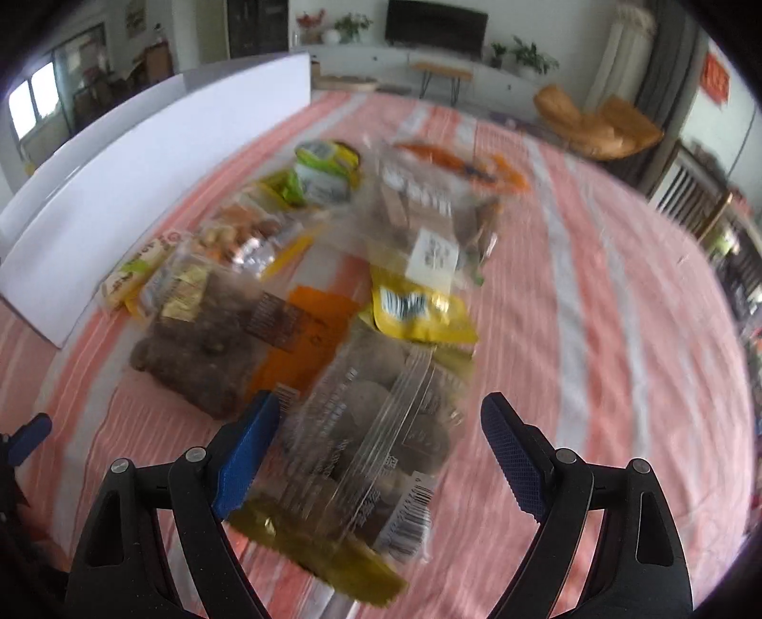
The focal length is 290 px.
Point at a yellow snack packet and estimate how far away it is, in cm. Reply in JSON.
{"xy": [408, 310], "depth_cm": 14.9}
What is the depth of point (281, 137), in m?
0.308
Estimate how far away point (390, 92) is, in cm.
201.3
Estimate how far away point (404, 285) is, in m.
0.154
